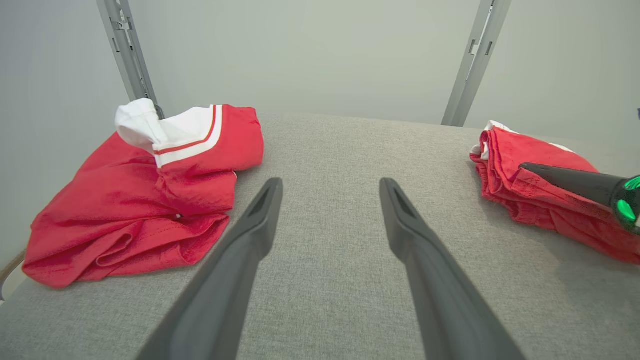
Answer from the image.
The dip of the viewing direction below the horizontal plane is 42°.
